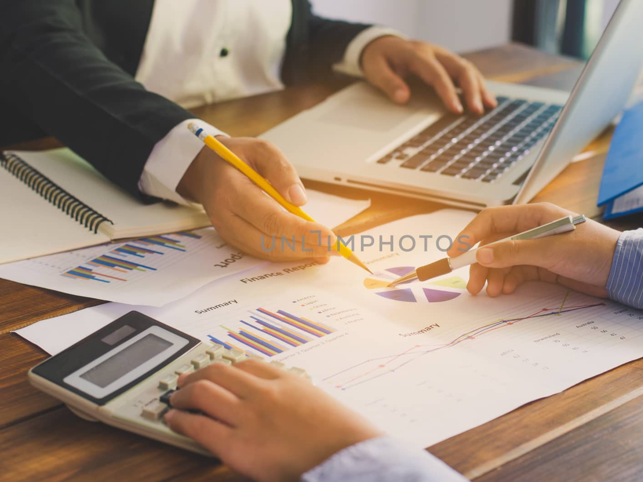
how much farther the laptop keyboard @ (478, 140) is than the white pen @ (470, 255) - 19.4 cm
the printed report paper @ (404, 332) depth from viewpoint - 57.5 cm
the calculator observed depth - 52.1 cm
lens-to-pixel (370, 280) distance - 63.7 cm
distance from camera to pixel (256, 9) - 96.2 cm
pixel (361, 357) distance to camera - 55.1 cm
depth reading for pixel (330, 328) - 57.9 cm
